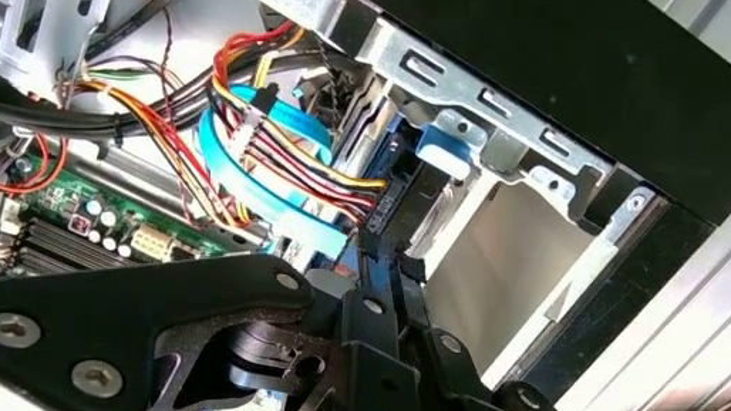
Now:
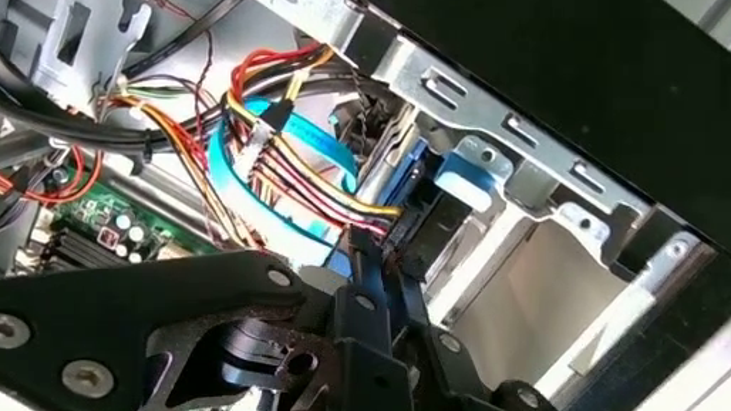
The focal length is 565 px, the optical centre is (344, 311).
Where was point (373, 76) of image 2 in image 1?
[356, 57]
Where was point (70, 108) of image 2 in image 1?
[31, 95]
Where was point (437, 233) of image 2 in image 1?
[419, 202]
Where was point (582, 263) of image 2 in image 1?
[547, 219]
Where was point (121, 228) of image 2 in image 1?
[92, 214]
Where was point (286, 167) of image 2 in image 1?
[277, 149]
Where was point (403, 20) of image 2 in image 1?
[383, 4]
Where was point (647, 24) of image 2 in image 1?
[605, 1]
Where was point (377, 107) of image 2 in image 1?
[342, 79]
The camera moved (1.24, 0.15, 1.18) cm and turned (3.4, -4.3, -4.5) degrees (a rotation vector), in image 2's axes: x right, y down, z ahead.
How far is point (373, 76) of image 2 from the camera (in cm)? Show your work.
Same point in image 1: (356, 57)
Lens distortion: small
Corrected for the turn = (356, 57) rotated by (-3.4, 4.3, 4.5) degrees = (416, 98)
Shift in x = 416 - 373 = 43 px
Pixels from centre = 416 - 344 = 72 px
Depth = (focal length * move right - pixels from centre * move ahead) / shift = (565 * 1.24 - 72 * 1.18) / 43 = (700.6 - 84.96) / 43 = 615.64 / 43 = 14.3 cm
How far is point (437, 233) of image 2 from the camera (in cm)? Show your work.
Same point in image 1: (419, 202)
Lens distortion: small
Corrected for the turn = (419, 202) rotated by (-3.4, 4.3, 4.5) degrees = (469, 243)
Shift in x = 469 - 437 = 32 px
Pixels from centre = 469 - 344 = 125 px
Depth = (focal length * move right - pixels from centre * move ahead) / shift = (565 * 1.24 - 125 * 1.18) / 32 = (700.6 - 147.5) / 32 = 553.1 / 32 = 17.3 cm
